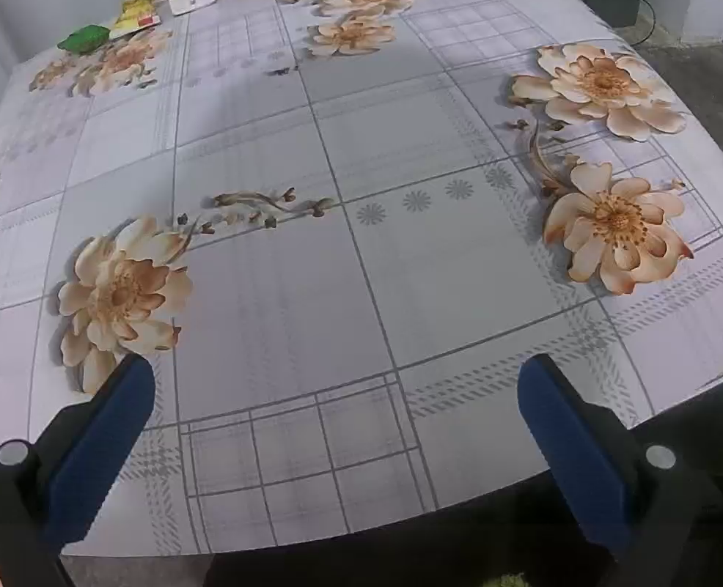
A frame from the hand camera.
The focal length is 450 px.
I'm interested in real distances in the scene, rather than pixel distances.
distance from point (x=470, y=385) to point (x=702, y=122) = 116.3 cm
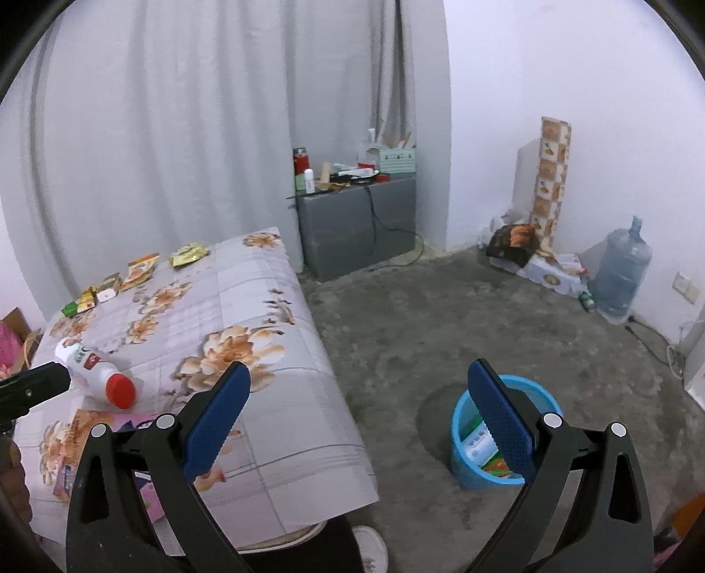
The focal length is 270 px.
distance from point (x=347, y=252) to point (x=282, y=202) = 37.4 cm
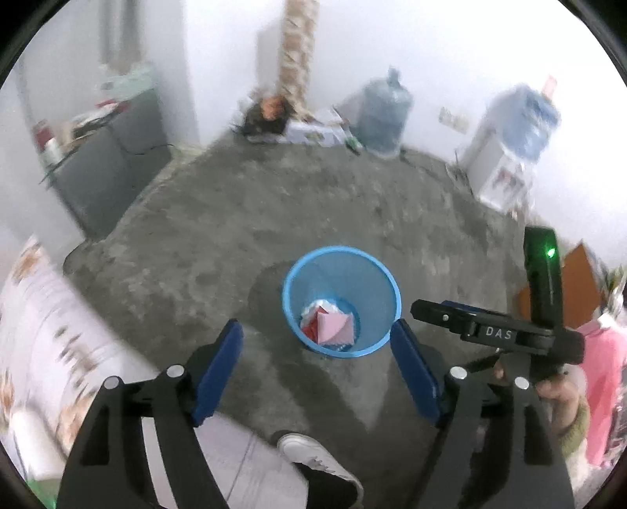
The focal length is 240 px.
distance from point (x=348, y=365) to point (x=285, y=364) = 17.8 cm
